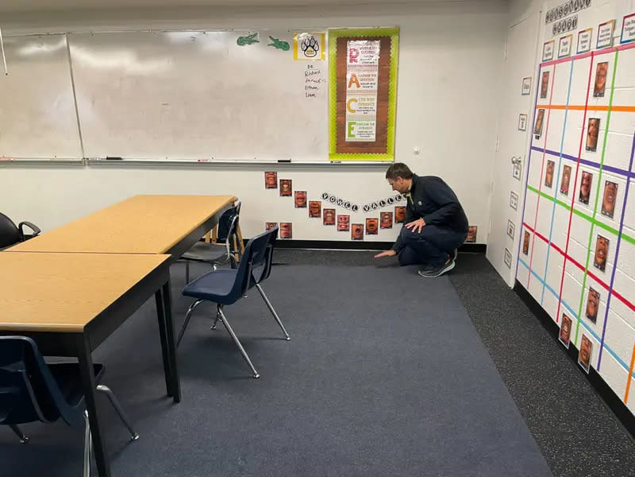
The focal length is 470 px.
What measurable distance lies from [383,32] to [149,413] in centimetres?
349

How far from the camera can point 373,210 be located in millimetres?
4535

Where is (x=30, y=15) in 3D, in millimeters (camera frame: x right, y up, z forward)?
(-2625, 2037, 4309)

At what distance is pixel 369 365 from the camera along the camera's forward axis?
2637 mm

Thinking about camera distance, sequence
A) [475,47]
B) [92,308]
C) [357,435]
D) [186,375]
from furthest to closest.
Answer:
[475,47], [186,375], [357,435], [92,308]

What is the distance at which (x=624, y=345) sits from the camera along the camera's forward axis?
2.10m

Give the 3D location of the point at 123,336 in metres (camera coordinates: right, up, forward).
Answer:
(-1.23, -0.62, 2.99)

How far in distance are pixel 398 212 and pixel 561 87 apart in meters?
1.93

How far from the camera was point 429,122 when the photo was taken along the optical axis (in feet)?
14.0

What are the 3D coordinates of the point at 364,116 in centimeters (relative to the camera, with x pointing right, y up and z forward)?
(43, 111, 428)

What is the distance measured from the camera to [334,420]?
2.18 meters

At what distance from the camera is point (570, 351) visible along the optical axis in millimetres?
2670

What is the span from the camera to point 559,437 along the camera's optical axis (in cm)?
203

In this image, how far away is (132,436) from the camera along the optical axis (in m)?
2.07

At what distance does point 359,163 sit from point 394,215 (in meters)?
0.60

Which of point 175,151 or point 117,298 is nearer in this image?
point 117,298

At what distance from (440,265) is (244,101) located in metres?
2.31

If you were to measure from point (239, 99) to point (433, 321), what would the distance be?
2.66 meters

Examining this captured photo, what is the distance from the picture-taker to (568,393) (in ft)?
7.72

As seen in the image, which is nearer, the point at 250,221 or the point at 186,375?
the point at 186,375

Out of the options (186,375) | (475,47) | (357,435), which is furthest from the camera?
(475,47)

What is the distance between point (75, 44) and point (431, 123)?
334 centimetres

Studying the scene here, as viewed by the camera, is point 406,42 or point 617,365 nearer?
point 617,365
